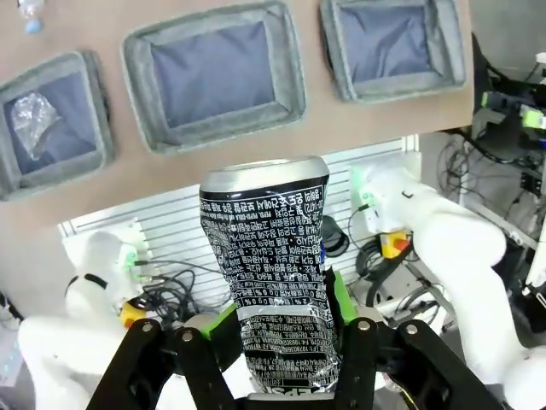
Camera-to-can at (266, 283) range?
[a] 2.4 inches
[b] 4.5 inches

b

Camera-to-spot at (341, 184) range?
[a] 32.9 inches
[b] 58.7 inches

a

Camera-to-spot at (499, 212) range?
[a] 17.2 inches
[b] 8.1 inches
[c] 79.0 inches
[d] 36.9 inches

c

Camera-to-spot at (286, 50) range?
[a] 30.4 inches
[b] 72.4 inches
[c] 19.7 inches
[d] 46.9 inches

c

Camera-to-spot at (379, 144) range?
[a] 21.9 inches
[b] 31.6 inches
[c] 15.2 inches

b

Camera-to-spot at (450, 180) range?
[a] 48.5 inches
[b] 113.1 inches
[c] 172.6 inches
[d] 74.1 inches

d

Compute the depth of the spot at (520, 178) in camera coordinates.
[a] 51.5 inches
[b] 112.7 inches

a

